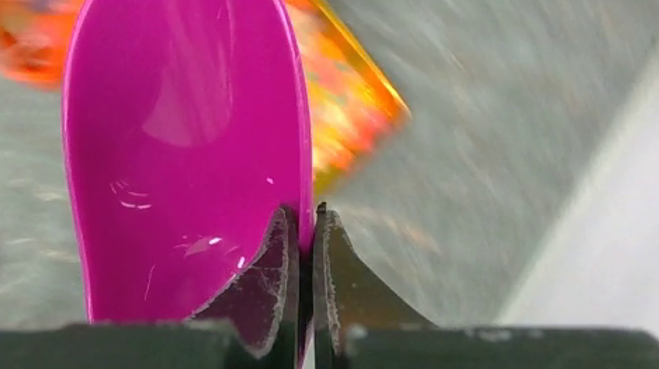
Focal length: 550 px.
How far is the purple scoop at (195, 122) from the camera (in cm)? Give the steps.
True size ≈ 5.7 cm
Edges: (64, 137), (307, 110)
Size in the image = √((307 - 64)² + (137 - 110)²) = 244 px
Depth = focal length × true size / size in the image = 550 × 5.7 / 244 = 12.8 cm
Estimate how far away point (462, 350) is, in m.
0.03
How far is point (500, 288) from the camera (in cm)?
50.6
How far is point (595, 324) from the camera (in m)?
0.45
